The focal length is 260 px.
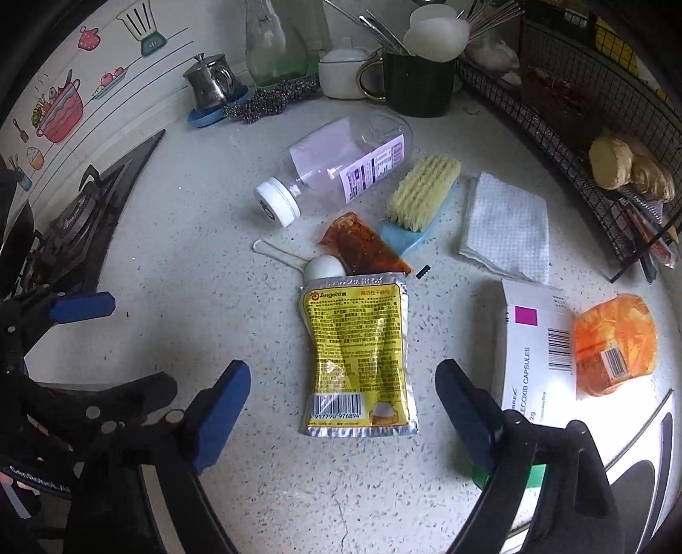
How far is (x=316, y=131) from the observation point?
19.7cm

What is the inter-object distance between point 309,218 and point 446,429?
18.8 centimetres

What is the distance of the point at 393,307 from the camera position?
0.513 feet

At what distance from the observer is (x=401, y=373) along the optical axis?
14.2 cm

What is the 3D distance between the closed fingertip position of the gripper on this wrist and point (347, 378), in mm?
22

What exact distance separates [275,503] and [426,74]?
426mm

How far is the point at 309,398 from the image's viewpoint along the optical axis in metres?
0.145

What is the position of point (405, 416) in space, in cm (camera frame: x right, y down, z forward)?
(3.6, 7.2, 13.3)

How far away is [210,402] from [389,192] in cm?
20.6

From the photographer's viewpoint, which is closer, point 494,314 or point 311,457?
point 311,457

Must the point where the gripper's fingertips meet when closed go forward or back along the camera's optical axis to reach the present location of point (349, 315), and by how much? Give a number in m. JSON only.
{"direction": "forward", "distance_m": 0.028}

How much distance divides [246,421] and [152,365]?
106 mm

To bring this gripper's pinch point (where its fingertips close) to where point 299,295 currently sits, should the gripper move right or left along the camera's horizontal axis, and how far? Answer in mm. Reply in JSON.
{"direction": "left", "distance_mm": 32}

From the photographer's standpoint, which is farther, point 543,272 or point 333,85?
point 333,85

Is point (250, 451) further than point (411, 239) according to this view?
No

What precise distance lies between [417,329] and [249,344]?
0.376 feet

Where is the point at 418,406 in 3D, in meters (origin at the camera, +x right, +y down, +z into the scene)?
(0.046, 0.070, 0.142)

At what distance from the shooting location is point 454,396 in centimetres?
8.5

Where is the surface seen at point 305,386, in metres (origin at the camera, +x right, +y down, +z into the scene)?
(-0.024, 0.061, 0.156)

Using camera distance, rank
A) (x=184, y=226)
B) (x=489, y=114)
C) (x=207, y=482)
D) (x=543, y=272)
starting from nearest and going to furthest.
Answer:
(x=207, y=482) → (x=543, y=272) → (x=184, y=226) → (x=489, y=114)

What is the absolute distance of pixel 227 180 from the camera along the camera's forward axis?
0.256 meters

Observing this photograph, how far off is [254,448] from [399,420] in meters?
0.095

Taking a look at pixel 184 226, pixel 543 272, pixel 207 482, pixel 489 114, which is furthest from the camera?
pixel 489 114

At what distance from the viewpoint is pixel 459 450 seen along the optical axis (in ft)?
0.412

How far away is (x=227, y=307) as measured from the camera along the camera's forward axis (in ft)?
0.614

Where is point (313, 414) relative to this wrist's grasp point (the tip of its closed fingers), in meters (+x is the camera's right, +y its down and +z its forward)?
(-0.019, 0.036, 0.010)

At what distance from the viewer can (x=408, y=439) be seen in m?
0.134
